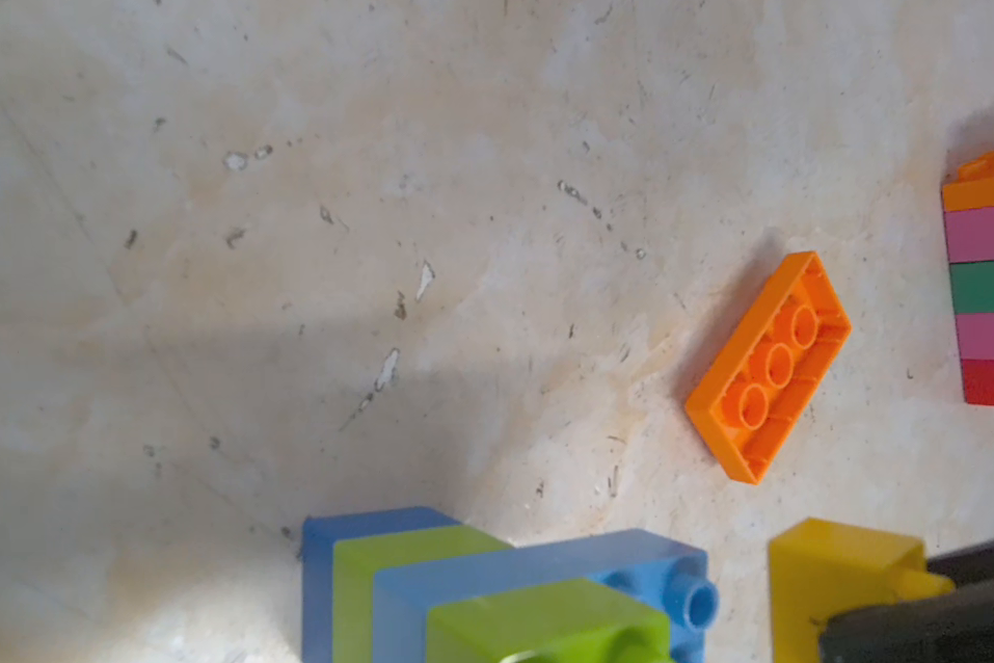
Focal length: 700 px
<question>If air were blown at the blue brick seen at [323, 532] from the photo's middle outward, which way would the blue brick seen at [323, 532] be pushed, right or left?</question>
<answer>Left</answer>
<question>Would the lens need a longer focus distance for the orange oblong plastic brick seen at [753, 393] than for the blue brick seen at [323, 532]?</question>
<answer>Yes</answer>
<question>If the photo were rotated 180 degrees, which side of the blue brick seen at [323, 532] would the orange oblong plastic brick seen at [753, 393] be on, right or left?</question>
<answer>Left</answer>
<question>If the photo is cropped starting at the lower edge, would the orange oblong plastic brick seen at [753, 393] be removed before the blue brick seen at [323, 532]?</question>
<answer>No</answer>
